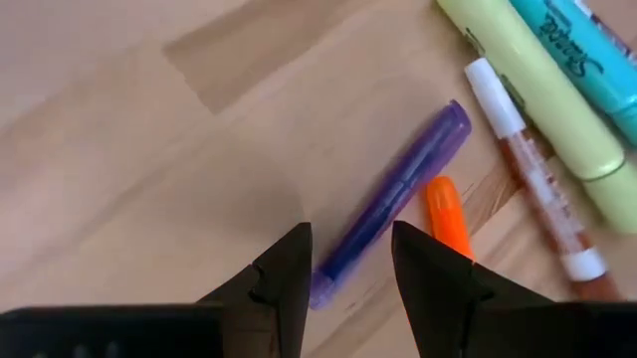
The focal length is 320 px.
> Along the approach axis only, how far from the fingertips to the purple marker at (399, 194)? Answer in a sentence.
Along where the gripper points, the separation between its tips and the purple marker at (399, 194) is 0.9 cm.
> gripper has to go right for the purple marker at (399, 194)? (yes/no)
yes
